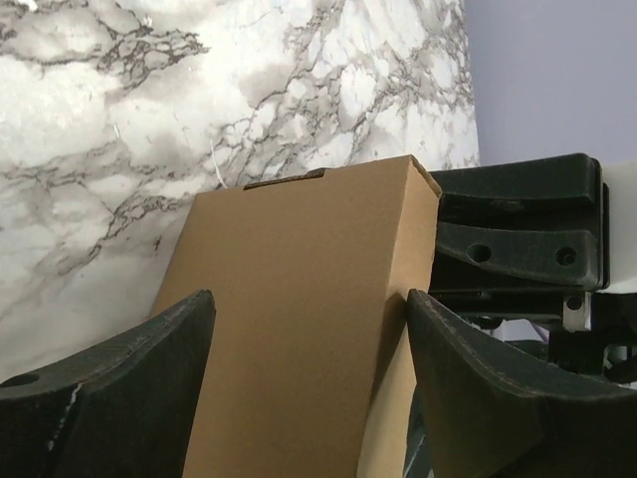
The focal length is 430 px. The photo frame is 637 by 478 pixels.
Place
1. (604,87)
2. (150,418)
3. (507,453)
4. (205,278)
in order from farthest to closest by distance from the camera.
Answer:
(604,87)
(205,278)
(150,418)
(507,453)

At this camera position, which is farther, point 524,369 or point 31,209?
point 31,209

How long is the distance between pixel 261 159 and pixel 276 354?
6.24 inches

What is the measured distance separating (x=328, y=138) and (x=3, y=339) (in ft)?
0.824

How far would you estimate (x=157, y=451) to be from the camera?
0.320 ft

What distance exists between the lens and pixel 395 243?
14.7 centimetres

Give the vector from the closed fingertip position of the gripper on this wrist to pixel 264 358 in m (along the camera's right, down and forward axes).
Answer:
(-0.016, 0.023, 0.007)

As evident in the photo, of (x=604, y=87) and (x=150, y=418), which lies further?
(x=604, y=87)

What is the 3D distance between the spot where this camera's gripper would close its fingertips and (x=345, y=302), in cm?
1.3

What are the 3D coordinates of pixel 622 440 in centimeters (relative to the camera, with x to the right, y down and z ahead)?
(3.3, 2.2, 4.5)

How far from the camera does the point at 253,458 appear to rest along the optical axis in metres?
0.142

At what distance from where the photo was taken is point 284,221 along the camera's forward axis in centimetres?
18.1

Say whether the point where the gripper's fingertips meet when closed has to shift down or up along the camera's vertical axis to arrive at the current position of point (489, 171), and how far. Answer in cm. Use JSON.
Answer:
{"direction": "up", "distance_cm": 5.1}

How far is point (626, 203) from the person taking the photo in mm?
179

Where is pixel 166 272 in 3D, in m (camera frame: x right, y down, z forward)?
(-0.077, 0.017, 0.219)

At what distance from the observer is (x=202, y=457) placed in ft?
0.498

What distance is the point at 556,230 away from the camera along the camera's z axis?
0.183 m

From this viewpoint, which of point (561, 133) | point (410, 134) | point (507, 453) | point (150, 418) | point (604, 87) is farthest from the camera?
point (561, 133)

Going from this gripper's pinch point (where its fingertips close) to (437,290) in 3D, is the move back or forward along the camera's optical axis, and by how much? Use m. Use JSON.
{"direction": "forward", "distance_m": 0.059}

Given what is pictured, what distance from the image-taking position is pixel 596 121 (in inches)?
25.13

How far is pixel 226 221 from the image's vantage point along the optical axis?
204 mm

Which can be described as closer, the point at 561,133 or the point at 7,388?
the point at 7,388

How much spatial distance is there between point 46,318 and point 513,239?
7.64 inches

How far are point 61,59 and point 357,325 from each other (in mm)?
163

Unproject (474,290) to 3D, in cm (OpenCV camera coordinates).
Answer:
(7.3, 2.4, 19.9)

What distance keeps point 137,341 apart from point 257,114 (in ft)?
0.686
